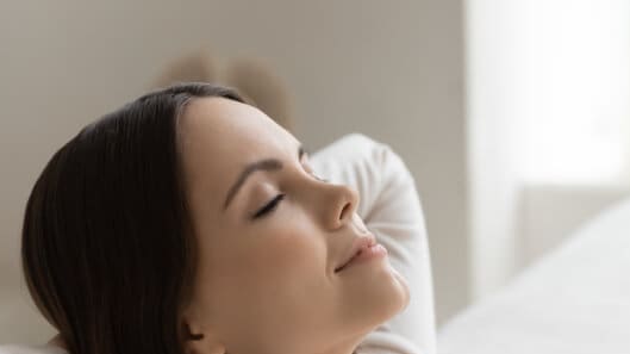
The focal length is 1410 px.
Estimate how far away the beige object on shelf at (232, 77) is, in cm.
254.1
